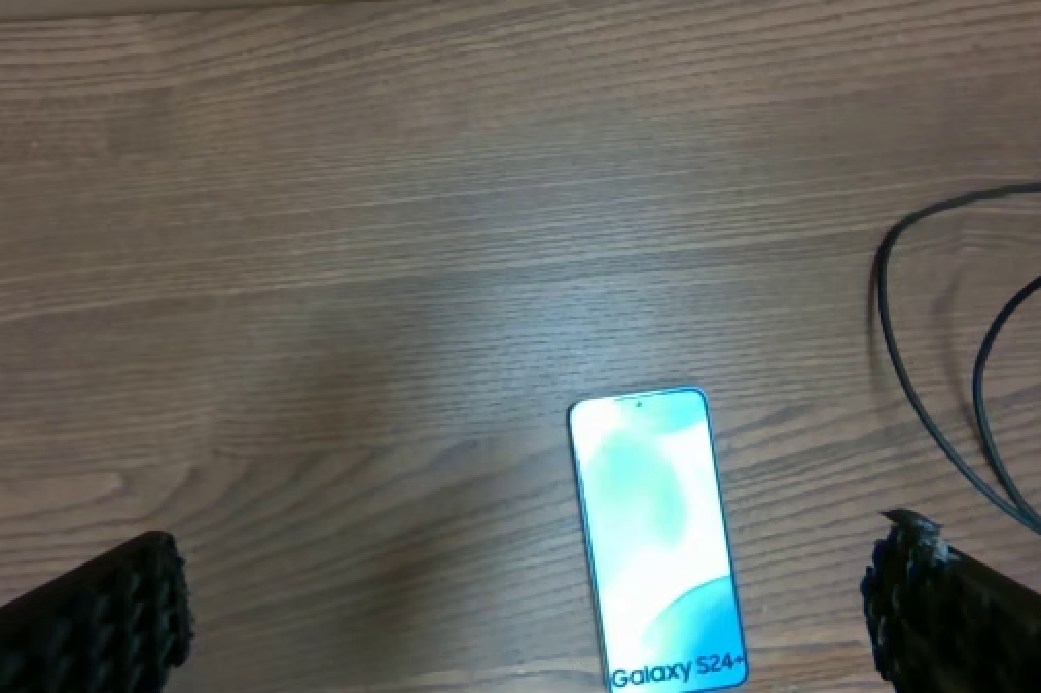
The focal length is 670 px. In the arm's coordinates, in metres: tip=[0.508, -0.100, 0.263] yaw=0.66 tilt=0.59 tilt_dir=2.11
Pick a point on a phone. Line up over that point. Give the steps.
Phone: pixel (640, 434)
Where the gripper would land: (463, 461)
Gap right in the picture ≈ 0.094 m
Gap up in the picture ≈ 0.015 m
Picture right, in the arm's axes = (cos(yaw), sin(yaw)) = (cos(0.66), sin(0.66)) = (0.790, 0.613)
Picture up, in the arm's axes = (-sin(yaw), cos(yaw)) = (-0.613, 0.790)
Move = gap right × picture right + gap up × picture up = 0.094 × (0.790, 0.613) + 0.015 × (-0.613, 0.790) = (0.065, 0.069) m
New position = tip + move = (0.508, -0.100) + (0.065, 0.069) = (0.573, -0.031) m
Length of the move = √(0.065² + 0.069²) = 0.095 m
Lined up to begin with (within 0.02 m)? 0.095 ≥ 0.02, so no
